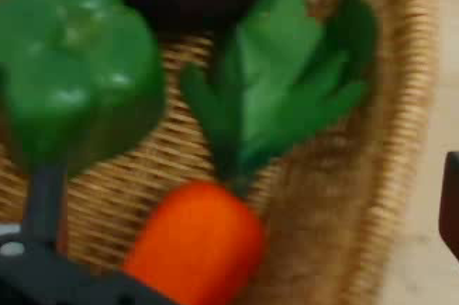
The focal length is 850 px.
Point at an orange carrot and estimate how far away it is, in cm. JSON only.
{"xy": [199, 246], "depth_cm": 29.3}
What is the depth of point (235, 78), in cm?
33.0
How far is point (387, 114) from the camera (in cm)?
28.0
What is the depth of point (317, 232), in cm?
29.9
